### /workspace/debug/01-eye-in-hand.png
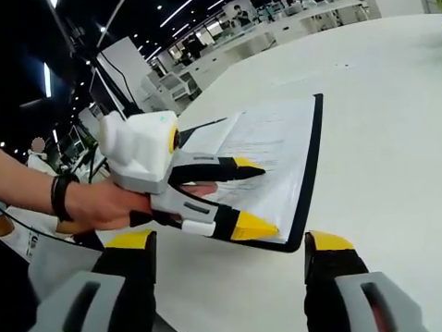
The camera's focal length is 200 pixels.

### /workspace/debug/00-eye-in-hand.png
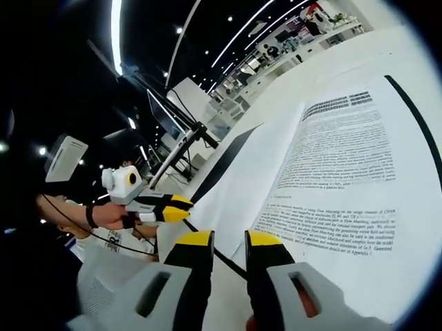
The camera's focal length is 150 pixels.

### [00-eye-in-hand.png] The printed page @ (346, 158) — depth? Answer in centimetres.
10.6

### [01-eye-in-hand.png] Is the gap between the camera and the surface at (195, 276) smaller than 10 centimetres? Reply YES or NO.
NO

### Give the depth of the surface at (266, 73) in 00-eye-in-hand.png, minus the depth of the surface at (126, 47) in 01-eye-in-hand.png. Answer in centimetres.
-162.8

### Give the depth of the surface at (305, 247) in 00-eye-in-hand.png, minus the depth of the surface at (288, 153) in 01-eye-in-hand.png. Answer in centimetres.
-19.1

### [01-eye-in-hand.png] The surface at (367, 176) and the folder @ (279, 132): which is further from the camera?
folder @ (279, 132)

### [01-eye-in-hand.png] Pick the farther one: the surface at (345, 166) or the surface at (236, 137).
surface at (236, 137)

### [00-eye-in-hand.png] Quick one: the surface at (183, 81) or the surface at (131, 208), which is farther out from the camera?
surface at (183, 81)

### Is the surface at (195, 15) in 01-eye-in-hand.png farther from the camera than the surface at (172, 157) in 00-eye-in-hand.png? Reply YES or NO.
YES

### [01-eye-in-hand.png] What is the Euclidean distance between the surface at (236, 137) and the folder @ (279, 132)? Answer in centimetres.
9.7

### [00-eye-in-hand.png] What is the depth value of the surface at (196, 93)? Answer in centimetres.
419.1

